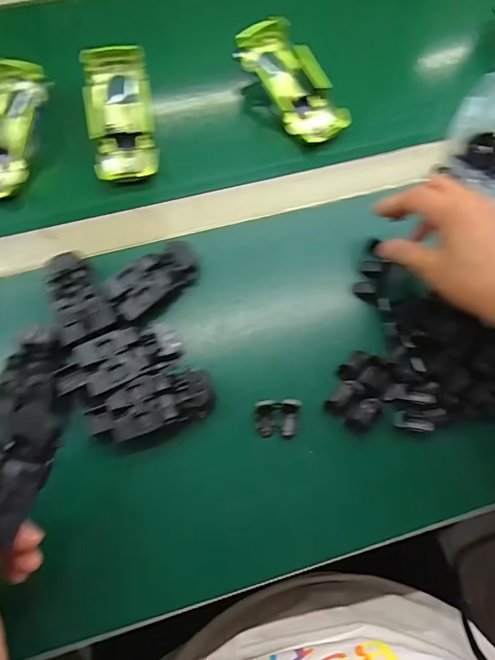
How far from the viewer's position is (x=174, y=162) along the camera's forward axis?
43.7 cm

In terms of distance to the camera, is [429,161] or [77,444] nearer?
[77,444]

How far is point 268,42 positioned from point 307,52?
0.045 m

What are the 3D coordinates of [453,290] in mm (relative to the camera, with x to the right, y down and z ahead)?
(145, -28, 294)

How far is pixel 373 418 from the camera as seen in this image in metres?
0.334

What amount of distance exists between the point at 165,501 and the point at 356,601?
7.71 inches

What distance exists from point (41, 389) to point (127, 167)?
22.6cm

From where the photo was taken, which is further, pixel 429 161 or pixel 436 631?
pixel 429 161

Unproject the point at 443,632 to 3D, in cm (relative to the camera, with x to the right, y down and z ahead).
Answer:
(16.9, 26.0, 36.0)

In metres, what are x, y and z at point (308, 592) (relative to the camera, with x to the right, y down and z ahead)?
(0.056, 0.244, 0.389)

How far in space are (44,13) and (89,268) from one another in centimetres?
88.9

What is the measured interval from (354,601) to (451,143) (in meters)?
0.451

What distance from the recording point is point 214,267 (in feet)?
1.302

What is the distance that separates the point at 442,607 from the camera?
14.65 inches

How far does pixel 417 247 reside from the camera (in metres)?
0.318

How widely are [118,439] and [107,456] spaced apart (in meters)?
0.029

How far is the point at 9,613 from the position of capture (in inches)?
11.09

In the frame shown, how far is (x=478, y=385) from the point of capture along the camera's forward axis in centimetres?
34.4

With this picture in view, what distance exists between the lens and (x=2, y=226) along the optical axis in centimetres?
42.8

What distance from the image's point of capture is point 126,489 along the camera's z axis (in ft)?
1.119

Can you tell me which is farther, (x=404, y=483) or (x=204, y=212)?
(x=204, y=212)
